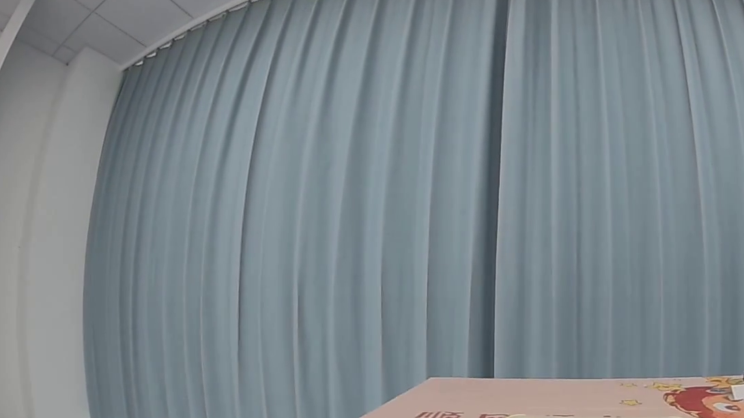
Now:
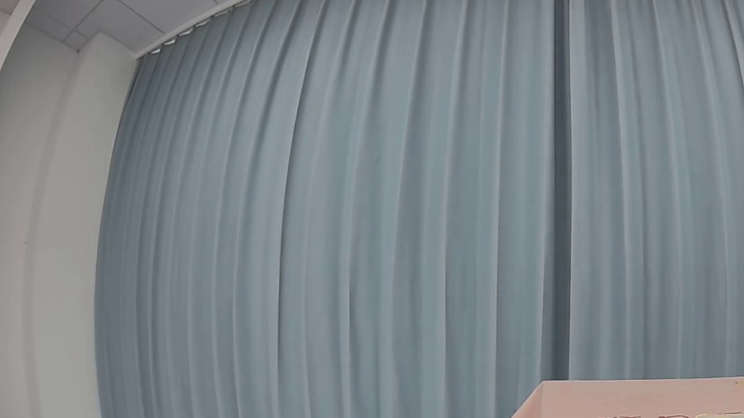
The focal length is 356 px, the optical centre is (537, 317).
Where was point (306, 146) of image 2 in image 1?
[264, 155]
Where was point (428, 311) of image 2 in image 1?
[367, 311]
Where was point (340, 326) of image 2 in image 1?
[290, 325]
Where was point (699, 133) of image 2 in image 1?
[638, 130]
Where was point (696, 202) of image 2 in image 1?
[631, 200]
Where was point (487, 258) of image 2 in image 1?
[418, 260]
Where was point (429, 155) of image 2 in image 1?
[371, 162]
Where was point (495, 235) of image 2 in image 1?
[426, 238]
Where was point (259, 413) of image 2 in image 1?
[222, 405]
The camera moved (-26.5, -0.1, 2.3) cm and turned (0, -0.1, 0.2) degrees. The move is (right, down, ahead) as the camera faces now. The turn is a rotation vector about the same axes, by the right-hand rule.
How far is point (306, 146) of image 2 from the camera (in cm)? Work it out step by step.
In image 1: (264, 155)
Lens distortion: too large to triangulate
Depth: about 132.8 cm
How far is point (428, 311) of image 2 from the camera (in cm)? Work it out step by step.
In image 1: (367, 311)
Lens distortion: too large to triangulate
Depth: about 133.1 cm
